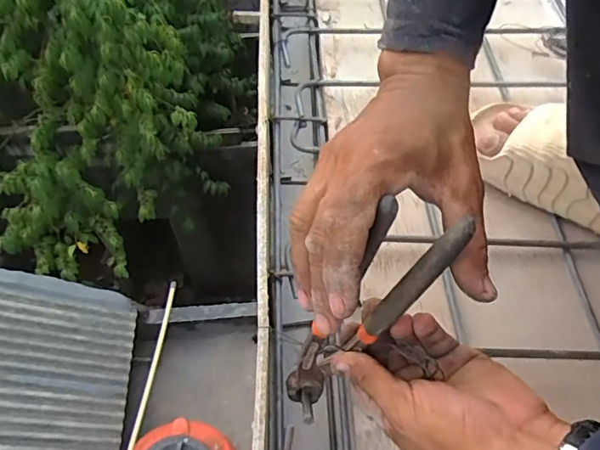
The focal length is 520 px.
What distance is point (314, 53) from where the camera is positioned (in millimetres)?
709

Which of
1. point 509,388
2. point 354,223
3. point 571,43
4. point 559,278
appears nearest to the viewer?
point 354,223

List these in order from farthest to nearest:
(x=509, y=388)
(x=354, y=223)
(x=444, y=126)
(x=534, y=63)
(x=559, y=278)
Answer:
1. (x=534, y=63)
2. (x=559, y=278)
3. (x=509, y=388)
4. (x=444, y=126)
5. (x=354, y=223)

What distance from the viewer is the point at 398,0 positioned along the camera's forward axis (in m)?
0.319

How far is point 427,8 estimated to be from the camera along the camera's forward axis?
1.004 feet

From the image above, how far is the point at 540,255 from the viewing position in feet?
1.759

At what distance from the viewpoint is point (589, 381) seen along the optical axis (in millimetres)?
462

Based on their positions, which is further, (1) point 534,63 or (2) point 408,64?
(1) point 534,63

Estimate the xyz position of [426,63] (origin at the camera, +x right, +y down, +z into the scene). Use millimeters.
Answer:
(75, -97, 310)

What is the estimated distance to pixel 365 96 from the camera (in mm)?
668

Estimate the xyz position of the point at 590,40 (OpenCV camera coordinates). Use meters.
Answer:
(0.233, -0.149, 0.418)

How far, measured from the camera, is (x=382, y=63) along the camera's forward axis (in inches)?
13.27

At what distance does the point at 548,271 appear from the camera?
20.97 inches

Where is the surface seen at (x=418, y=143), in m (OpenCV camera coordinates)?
(0.064, -0.044, 0.281)

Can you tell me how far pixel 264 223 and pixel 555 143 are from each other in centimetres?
30.7

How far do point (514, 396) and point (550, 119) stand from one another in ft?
1.123

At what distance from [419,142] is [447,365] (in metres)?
0.169

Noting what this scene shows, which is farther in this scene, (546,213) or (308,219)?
(546,213)

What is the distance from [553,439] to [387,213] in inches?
6.71

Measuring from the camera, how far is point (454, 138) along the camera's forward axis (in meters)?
0.301

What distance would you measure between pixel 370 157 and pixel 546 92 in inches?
19.48

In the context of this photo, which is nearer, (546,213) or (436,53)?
(436,53)

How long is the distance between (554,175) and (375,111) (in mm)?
311
